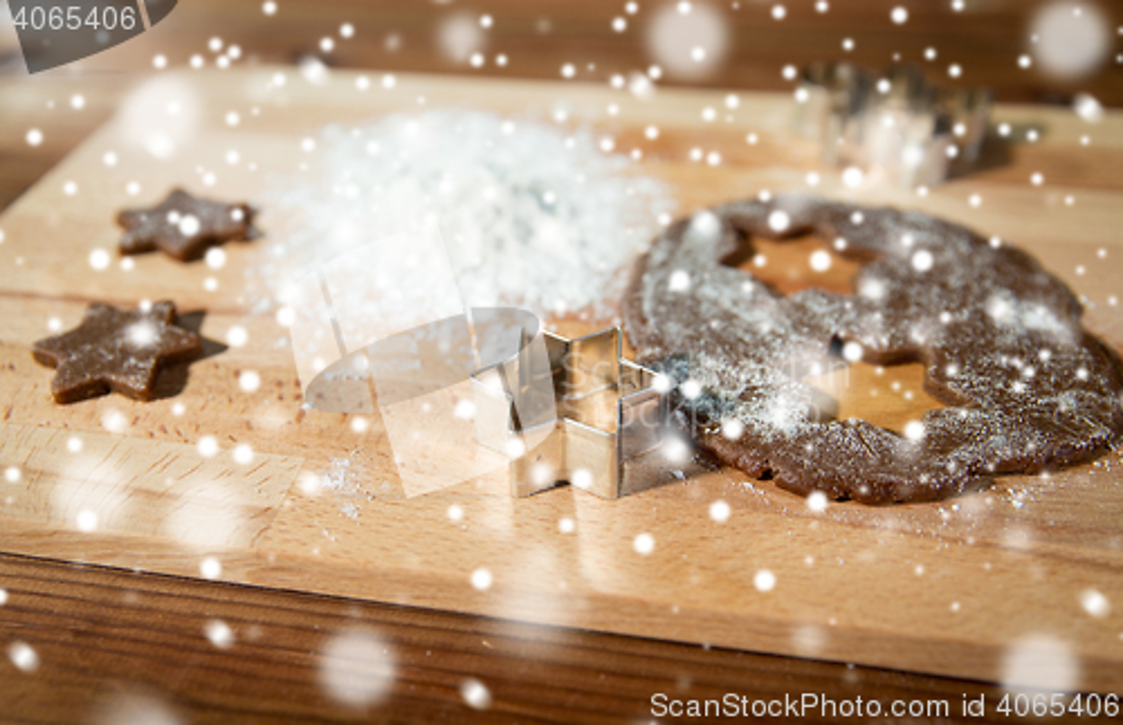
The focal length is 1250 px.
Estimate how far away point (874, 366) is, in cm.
37.5
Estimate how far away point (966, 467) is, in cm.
33.0
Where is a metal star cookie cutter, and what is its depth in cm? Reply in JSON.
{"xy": [892, 122], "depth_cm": 45.8}
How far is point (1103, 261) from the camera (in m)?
0.42
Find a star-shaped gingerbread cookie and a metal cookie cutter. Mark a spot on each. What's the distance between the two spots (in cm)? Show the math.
Star-shaped gingerbread cookie: at (115, 351), depth ≈ 37.3 cm
Metal cookie cutter: at (576, 416), depth ≈ 34.6 cm
Gap across the image ≈ 13.9 cm
Depth gap = 37.3 − 34.6 = 2.7 cm
Straight-line distance = √(gap across the image² + depth gap²) = √(13.9² + 2.7²) = 14.2 cm
